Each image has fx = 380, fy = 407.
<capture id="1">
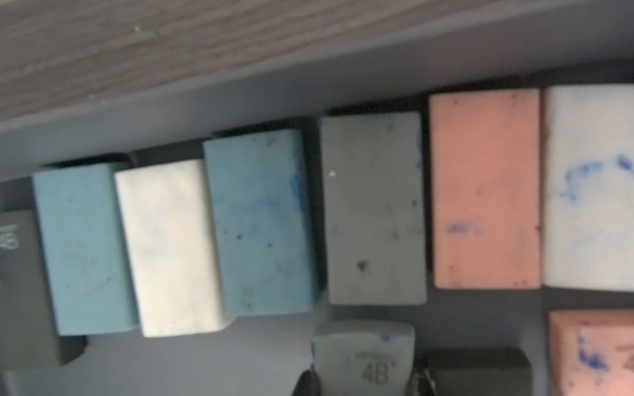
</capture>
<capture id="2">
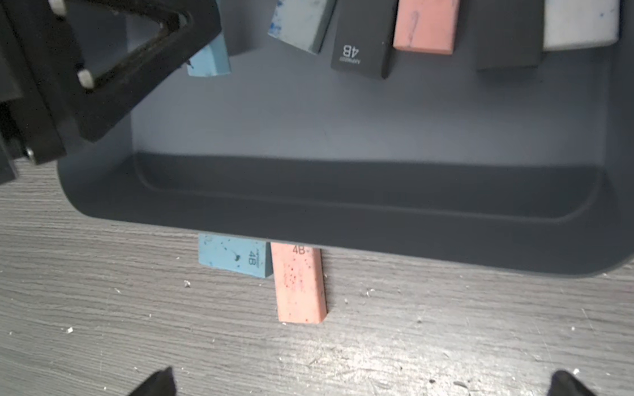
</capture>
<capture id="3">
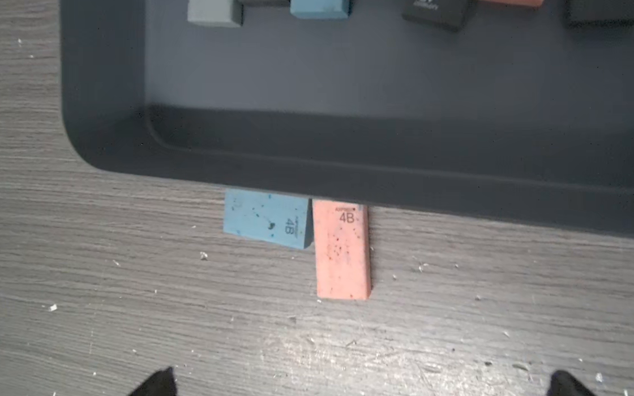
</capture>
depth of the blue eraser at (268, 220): ~18.6 centimeters
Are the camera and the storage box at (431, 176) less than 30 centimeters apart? Yes
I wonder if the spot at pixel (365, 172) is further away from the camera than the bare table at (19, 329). No
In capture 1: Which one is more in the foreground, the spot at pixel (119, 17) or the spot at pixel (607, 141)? The spot at pixel (607, 141)
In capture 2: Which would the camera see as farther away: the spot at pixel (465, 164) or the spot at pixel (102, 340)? The spot at pixel (102, 340)
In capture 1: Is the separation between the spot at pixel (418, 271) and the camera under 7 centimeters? No
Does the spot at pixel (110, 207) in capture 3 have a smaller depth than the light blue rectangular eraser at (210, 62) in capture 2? No
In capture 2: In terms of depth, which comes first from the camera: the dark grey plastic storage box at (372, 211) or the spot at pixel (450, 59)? The spot at pixel (450, 59)
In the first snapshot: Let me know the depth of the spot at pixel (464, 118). ~8.3 centimeters
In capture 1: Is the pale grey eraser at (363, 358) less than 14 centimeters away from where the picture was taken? Yes
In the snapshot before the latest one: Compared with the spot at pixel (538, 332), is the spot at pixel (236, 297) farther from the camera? Yes
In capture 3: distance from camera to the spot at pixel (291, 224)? ~18.2 centimeters
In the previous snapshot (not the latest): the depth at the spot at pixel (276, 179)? ~20.6 centimeters
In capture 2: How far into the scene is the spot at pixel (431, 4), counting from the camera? ~14.7 centimeters
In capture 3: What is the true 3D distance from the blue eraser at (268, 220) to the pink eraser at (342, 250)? ~3.8 centimeters
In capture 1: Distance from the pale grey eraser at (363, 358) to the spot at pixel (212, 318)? ~4.4 centimeters
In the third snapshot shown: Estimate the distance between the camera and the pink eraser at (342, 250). ~17.4 centimeters
